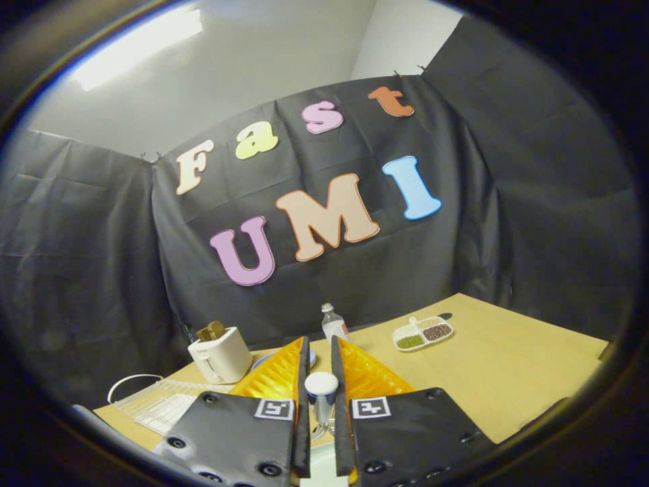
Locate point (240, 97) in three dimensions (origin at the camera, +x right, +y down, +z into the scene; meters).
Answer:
(-0.515, -1.041, 1.002)

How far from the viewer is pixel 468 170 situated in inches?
31.12

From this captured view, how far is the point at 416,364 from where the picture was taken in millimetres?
402

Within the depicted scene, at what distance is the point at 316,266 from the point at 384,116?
3.012 ft

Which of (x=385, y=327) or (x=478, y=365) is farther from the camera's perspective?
(x=385, y=327)

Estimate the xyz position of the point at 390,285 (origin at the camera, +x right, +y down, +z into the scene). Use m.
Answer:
(0.275, 0.197, 0.877)

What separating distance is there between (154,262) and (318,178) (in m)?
0.972

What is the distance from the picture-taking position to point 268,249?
95.3cm

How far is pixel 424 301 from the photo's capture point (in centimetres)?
81.8

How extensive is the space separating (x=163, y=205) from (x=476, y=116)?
1.695 m

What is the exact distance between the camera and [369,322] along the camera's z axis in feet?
2.935

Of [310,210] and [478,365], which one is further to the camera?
[310,210]

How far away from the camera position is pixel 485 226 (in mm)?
761

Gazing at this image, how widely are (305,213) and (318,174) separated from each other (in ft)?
0.701

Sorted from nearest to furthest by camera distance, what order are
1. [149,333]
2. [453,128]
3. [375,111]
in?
[149,333]
[453,128]
[375,111]

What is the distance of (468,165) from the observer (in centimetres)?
79.0

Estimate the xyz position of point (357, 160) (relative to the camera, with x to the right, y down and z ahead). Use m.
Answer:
(0.147, -0.429, 0.928)

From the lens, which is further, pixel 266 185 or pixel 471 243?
pixel 266 185

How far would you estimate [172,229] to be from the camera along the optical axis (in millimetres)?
971

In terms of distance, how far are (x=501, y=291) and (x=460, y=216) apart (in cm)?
42.7

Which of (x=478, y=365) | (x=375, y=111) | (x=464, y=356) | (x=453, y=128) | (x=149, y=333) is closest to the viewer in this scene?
(x=478, y=365)

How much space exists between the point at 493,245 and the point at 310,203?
2.703 ft

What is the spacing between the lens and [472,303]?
0.611 meters
